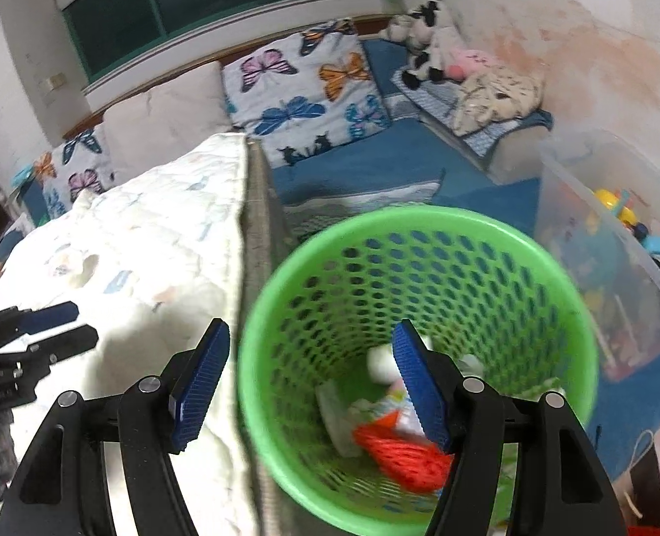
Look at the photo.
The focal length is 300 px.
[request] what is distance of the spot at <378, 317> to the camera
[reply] 36.8 centimeters.
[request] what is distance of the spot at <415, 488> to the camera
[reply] 17.9 centimeters.
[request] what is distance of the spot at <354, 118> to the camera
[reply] 102.9 centimeters.
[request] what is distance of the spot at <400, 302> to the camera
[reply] 35.3 centimeters.
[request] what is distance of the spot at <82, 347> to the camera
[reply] 14.3 centimeters.
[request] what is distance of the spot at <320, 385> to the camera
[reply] 30.9 centimeters.
